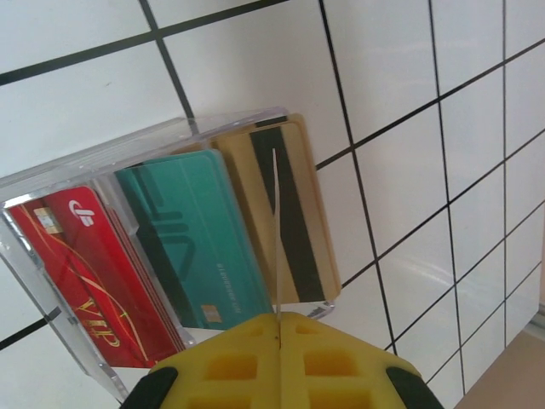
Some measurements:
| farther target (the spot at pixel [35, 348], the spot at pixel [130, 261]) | The spot at pixel [35, 348]. |
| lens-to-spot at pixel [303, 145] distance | 5 inches. |
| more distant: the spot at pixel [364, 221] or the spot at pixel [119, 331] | The spot at pixel [364, 221]. |
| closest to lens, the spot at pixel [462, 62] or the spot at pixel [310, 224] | The spot at pixel [310, 224]. |
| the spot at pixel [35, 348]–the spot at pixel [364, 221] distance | 8 inches. |
